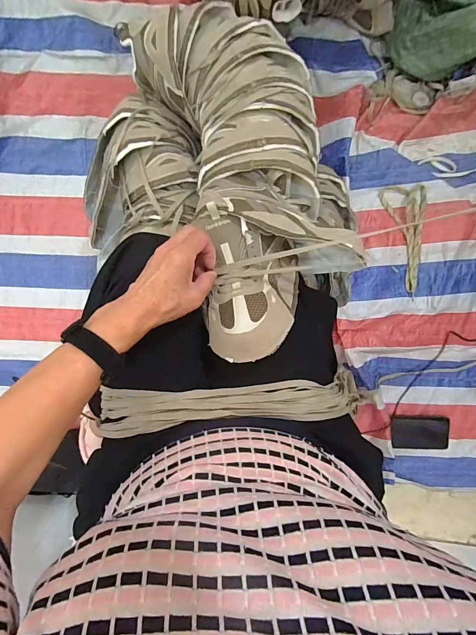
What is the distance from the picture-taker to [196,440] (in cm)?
35.9

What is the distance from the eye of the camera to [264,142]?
1.527ft

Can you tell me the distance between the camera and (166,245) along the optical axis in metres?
0.39

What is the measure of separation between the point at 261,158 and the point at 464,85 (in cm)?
50.2

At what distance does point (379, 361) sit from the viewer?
780 millimetres

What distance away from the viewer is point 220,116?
0.48 m

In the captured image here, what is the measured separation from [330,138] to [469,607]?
715 millimetres

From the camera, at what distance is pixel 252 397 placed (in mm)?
421

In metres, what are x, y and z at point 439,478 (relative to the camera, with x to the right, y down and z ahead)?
(0.455, 0.369, 0.787)

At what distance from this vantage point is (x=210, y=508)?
250 millimetres

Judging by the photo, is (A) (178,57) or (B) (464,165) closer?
(A) (178,57)

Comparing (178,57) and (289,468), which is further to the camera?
(178,57)

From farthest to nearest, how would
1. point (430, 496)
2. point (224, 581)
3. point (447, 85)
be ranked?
point (430, 496), point (447, 85), point (224, 581)

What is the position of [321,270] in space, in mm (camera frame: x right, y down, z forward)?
(122, -67, 526)

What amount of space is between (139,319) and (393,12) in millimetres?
778

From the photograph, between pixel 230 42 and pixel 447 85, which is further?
pixel 447 85

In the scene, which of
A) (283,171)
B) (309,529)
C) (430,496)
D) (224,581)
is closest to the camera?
(224,581)

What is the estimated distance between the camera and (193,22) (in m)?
0.50

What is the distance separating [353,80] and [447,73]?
0.17 metres

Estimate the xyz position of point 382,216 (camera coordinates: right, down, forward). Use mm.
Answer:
(306, -213, 768)

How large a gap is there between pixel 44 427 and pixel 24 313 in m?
0.60

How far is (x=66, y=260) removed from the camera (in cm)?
75.9

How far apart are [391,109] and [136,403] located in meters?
0.76
